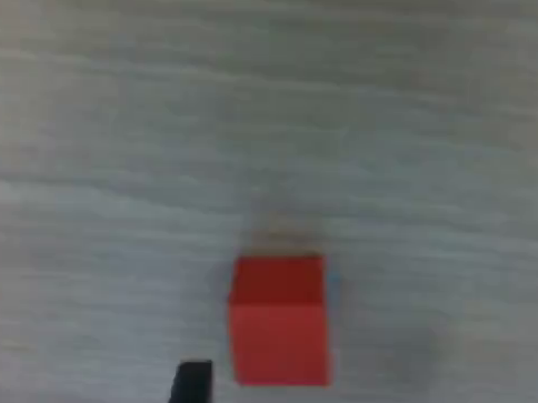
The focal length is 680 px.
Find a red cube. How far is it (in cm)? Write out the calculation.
Pixel: (277, 300)
Endpoints: (275, 256), (281, 385)
Apparent size = sqrt((281 - 275)^2 + (385 - 256)^2) = 129 px
Real size: about 3.5 cm
Depth = focal length * real size / apparent size = 680 * 3.5 / 129 = 18.4 cm
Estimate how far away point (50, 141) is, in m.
0.190
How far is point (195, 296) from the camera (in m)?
0.204
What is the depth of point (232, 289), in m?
0.181
